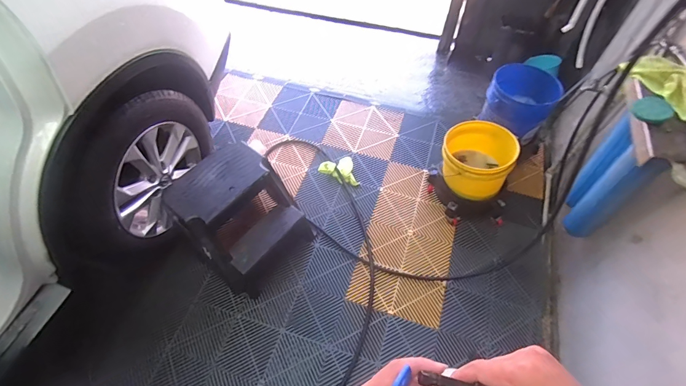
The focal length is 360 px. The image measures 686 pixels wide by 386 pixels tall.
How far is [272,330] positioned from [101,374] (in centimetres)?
62.0

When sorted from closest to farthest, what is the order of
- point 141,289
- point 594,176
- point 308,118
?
point 594,176, point 141,289, point 308,118

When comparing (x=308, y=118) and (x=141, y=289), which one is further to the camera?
(x=308, y=118)

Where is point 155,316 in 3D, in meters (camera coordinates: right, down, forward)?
(-0.769, 0.507, 1.473)

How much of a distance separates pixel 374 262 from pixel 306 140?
0.830 meters

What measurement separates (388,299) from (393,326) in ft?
0.354

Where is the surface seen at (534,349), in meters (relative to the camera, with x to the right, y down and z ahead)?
(0.178, 0.146, 0.334)

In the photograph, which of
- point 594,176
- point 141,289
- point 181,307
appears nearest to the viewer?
point 594,176

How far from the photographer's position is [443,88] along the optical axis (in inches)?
93.07

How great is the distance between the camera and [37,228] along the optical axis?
3.315 feet

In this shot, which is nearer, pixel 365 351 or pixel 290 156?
pixel 365 351

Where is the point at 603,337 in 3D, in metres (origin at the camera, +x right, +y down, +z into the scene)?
(0.862, 0.476, 1.184)

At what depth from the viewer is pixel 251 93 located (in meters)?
2.232

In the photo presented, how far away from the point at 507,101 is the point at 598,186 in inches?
21.19

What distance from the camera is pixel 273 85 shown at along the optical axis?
2253 mm

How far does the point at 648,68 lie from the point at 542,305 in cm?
96.0

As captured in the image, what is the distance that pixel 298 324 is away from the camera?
1.461 m

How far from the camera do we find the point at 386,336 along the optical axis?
1421 millimetres

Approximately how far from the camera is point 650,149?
3.047 ft

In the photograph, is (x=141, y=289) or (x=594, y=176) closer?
(x=594, y=176)

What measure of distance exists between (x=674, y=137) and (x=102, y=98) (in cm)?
159.5

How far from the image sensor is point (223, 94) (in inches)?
88.40

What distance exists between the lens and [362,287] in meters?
1.533
